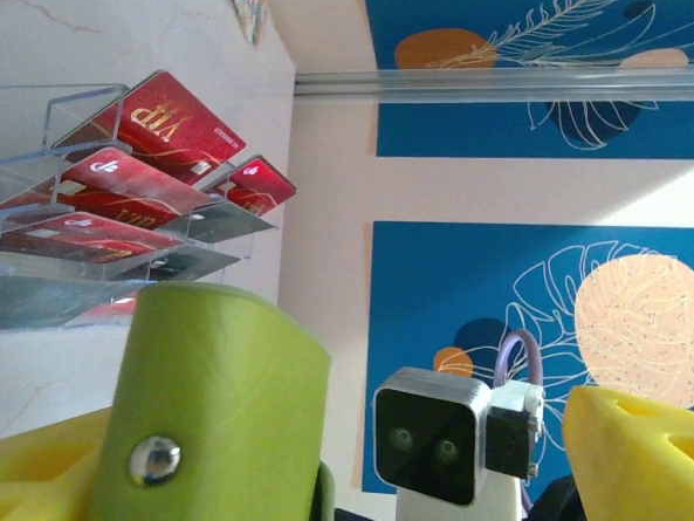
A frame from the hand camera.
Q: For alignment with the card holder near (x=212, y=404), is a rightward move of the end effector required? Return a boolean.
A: False
